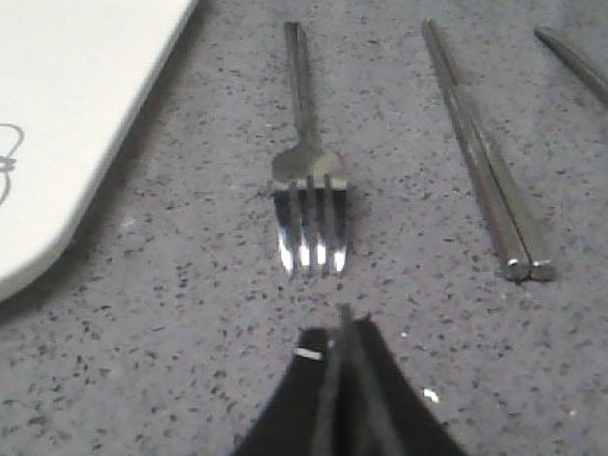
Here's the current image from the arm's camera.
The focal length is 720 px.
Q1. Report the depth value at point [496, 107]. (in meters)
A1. Roughly 0.287 meters

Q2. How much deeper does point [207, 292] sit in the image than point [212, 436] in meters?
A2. Roughly 0.036 meters

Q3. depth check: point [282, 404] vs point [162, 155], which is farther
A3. Point [162, 155]

